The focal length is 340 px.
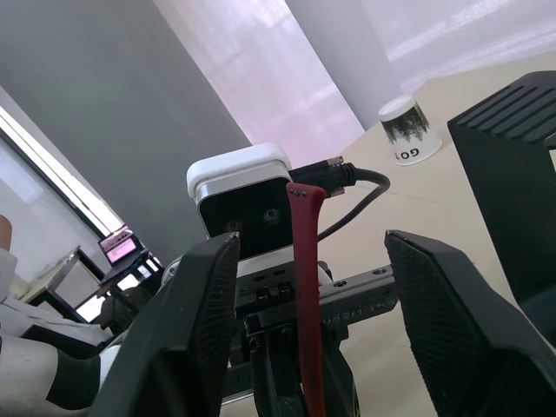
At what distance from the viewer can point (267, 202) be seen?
0.145 m

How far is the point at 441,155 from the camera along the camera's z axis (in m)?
0.491

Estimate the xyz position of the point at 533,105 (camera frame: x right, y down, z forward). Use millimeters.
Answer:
(119, -48, 157)

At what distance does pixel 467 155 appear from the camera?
18.9 cm

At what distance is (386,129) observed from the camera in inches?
21.03

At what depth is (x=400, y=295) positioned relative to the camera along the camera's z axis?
0.297ft

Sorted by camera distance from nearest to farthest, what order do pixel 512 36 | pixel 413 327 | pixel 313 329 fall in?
pixel 413 327 → pixel 313 329 → pixel 512 36

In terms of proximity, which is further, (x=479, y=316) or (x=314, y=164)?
(x=314, y=164)

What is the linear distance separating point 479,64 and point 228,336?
92.1 centimetres

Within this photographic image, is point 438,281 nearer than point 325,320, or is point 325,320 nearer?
point 438,281

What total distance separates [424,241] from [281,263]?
3.31 inches

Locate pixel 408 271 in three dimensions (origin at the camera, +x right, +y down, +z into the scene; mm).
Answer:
(33, 16, 85)

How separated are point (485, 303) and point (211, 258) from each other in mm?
54

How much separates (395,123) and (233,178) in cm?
43.9

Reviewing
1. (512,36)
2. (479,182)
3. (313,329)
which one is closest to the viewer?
(313,329)

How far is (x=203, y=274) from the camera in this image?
7.0 centimetres

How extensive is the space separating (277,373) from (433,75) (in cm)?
97.9

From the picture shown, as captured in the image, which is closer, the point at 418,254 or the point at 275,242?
the point at 418,254

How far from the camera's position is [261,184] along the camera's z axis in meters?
0.140

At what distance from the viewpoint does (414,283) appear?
0.081 meters

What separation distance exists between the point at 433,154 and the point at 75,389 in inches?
20.64

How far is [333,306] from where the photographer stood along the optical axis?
15.1 cm

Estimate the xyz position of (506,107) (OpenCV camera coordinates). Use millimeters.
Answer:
(115, -51, 170)
